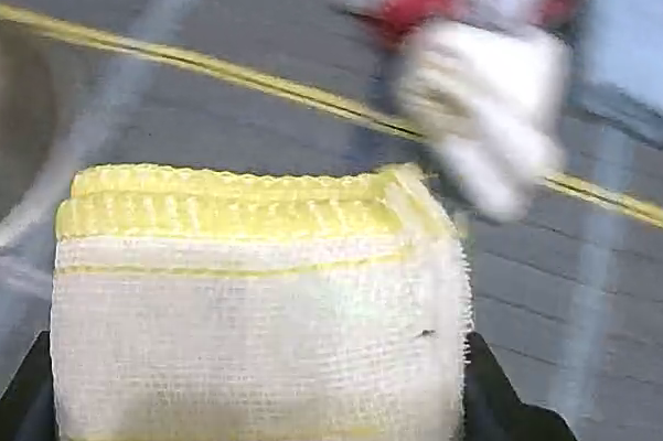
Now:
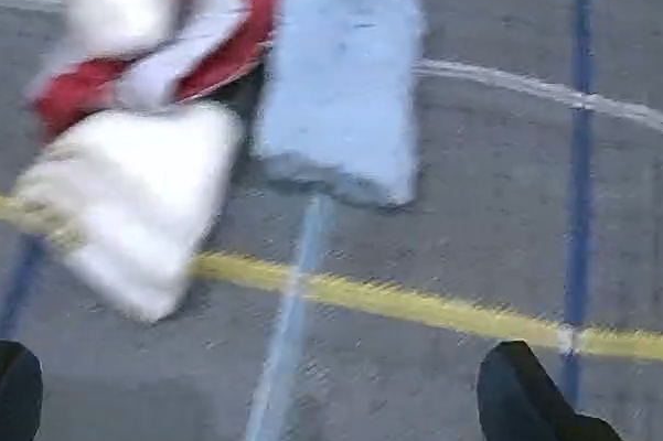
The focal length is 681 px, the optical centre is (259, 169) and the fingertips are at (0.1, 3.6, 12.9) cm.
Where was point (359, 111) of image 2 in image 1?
[660, 59]
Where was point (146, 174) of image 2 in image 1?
[510, 85]
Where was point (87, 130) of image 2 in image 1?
[449, 37]
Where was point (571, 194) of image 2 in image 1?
out of view
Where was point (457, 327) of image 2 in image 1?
out of view
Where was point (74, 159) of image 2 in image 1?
[456, 59]
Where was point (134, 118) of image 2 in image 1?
[488, 33]
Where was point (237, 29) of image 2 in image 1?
out of view
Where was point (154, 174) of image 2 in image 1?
[518, 86]
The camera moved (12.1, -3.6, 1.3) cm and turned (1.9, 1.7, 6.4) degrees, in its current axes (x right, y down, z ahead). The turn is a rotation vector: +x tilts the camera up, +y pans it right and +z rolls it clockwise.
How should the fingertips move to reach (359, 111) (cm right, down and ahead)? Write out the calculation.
Same point in image 1: (660, 59)
Lens distortion: too large to triangulate
Depth ≈ 24.7 cm
Right of the camera = (x − centre x) × depth ÷ focal length = (359 − 259) × 24.7 ÷ 681 = 3.6 cm
Down from the camera = (y − centre y) × depth ÷ focal length = (111 − 169) × 24.7 ÷ 681 = -2.1 cm
From the fingertips = (right, down, depth) − fingertips = (3.6, -2.1, 24.7) − (0.1, 3.6, 12.9) = (3.5, -5.7, 11.8) cm
Would the fingertips close on that exact spot? no
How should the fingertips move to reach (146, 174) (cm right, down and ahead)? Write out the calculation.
Same point in image 1: (510, 85)
Lens distortion: large, but it mostly cancels out here
Without the rotation = (510, 85) rotated by (-1.9, -1.7, -6.4) degrees = (477, 83)
Shift in x = 477 − 146 = 331 px
Pixels from centre = 477 − 259 = 218 px
Depth = (focal length × move right − pixels from centre × move ahead) ÷ shift = (681 × 12.1 − 218 × 1.3) ÷ 331 = (8240.1 − 283.4) ÷ 331 = 7956.7 ÷ 331 = 24.0 cm
Right of the camera = (x − centre x) × depth ÷ focal length = (146 − 259) × 24.0 ÷ 681 = -4.0 cm
Down from the camera = (y − centre y) × depth ÷ focal length = (174 − 169) × 24.0 ÷ 681 = 0.2 cm
From the fingertips = (right, down, depth) − fingertips = (-4.0, 0.2, 24.0) − (0.1, 3.6, 12.9) = (-4.1, -3.4, 11.1) cm
Would the fingertips close on that exact spot? no
